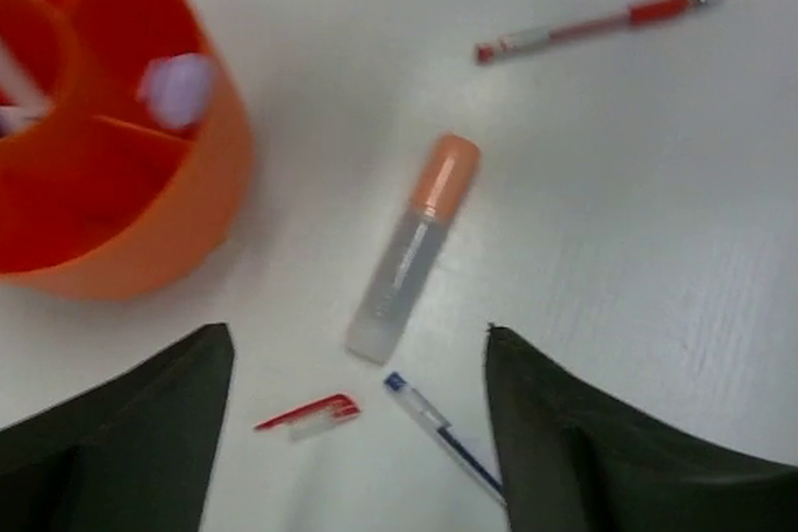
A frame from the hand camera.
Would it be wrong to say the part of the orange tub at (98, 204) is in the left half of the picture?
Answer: no
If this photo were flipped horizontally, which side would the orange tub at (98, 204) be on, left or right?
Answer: right
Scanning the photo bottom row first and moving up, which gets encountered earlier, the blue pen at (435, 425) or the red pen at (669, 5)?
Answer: the blue pen
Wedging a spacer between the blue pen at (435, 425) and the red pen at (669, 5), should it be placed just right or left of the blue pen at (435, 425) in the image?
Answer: right
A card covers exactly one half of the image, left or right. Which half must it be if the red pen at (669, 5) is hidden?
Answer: right
